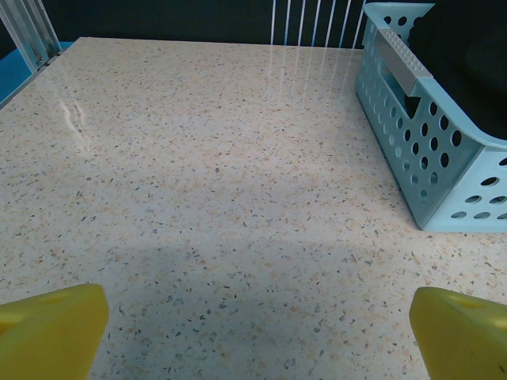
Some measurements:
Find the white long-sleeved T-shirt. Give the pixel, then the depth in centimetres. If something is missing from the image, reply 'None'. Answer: None
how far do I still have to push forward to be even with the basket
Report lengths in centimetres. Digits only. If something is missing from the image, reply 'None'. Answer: 11.5
